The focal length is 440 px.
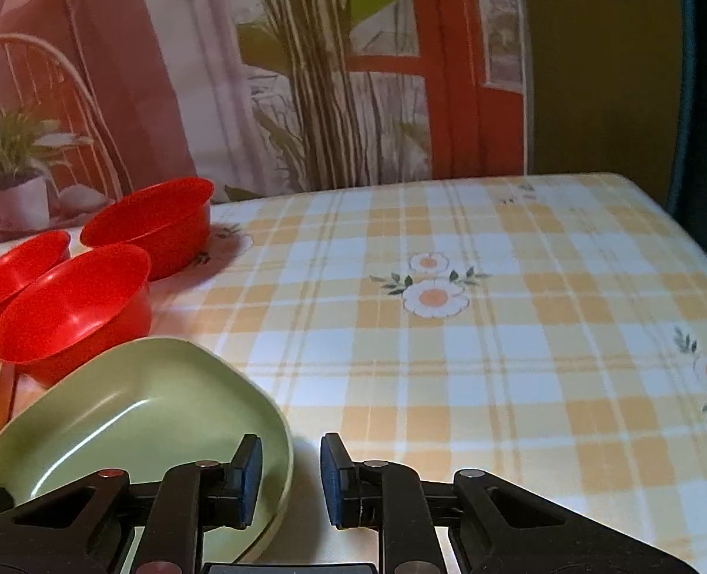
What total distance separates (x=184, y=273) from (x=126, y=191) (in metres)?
0.323

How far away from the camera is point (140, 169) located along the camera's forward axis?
536 millimetres

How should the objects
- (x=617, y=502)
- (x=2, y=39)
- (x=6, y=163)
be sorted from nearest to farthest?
(x=617, y=502), (x=2, y=39), (x=6, y=163)

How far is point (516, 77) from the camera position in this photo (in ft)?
1.342

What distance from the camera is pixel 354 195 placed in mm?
417

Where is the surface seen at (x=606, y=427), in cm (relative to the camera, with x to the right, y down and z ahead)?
(12.2, 6.1, 17.5)

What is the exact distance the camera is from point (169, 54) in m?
0.434

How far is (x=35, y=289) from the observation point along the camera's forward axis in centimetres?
25.4

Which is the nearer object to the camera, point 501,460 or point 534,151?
point 501,460

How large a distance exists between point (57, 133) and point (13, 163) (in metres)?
0.121

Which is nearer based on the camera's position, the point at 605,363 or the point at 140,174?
the point at 605,363

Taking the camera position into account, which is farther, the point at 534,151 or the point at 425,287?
the point at 534,151

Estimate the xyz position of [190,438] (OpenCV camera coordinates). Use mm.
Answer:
(-69, 65, 172)

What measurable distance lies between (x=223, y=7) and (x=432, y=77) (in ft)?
0.780

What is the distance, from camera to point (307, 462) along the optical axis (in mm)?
175

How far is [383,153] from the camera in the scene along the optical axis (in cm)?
47.9

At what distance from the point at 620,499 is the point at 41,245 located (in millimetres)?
461

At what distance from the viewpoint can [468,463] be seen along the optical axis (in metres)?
0.173

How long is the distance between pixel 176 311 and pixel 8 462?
0.165 metres

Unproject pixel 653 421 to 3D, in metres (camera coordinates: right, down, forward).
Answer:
(0.151, 0.059, 0.172)

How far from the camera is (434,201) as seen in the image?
1.258ft

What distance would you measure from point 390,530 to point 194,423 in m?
0.138

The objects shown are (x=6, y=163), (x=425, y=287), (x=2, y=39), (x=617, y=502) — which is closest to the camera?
(x=617, y=502)
